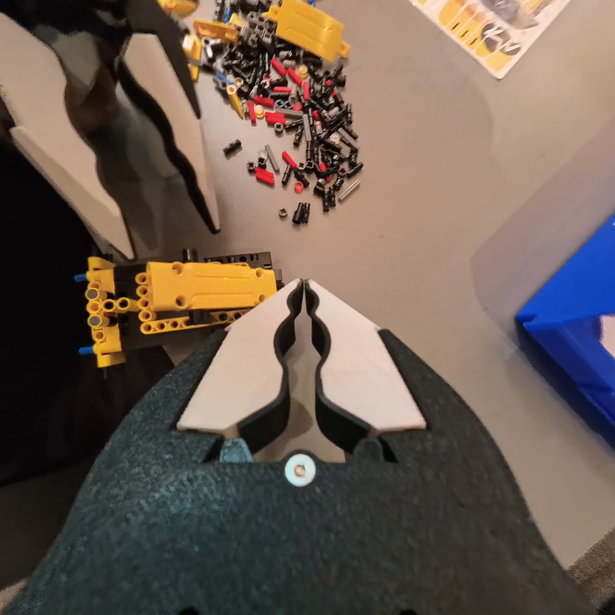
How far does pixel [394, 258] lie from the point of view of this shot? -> about 22 centimeters
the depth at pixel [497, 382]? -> about 22 centimeters
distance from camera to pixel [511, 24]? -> about 24 centimeters
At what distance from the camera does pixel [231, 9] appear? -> about 22 centimeters
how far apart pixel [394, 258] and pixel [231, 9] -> about 26 centimeters
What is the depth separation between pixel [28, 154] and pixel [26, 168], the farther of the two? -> about 10 centimeters
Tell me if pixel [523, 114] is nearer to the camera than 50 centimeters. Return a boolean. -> true
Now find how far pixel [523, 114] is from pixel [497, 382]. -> about 25 centimeters
